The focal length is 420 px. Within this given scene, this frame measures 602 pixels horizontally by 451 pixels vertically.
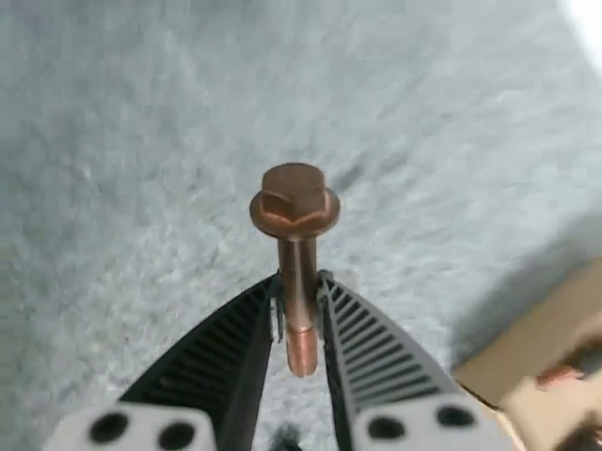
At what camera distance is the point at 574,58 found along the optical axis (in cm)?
30.7

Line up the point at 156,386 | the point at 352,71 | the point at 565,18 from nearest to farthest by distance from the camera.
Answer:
the point at 156,386
the point at 352,71
the point at 565,18

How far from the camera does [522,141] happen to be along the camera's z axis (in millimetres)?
304

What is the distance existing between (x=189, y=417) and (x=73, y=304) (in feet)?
0.674

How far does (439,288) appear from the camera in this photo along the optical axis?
298mm

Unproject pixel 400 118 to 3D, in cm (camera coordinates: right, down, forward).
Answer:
(6.5, -7.1, 28.2)

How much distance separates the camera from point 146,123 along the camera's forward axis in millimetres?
247

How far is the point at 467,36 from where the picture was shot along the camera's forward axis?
286 millimetres

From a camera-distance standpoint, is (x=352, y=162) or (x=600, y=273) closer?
(x=352, y=162)

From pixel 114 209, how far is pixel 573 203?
12.62 inches

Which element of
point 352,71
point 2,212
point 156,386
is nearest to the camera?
point 156,386

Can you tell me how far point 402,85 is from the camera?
0.918 ft

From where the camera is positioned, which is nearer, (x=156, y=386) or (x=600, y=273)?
(x=156, y=386)

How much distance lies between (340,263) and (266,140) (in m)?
0.093

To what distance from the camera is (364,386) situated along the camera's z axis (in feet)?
0.281

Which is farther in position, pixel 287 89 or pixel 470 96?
pixel 470 96

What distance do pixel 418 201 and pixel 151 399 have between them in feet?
0.786

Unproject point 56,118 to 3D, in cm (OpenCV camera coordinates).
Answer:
(-13.6, -5.9, 23.7)

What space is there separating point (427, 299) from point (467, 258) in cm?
4.1

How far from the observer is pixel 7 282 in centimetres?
23.7

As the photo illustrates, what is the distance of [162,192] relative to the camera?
0.828 ft

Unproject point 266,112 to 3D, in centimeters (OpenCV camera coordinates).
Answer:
(-2.2, -7.0, 26.2)

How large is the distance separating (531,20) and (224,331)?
0.312m
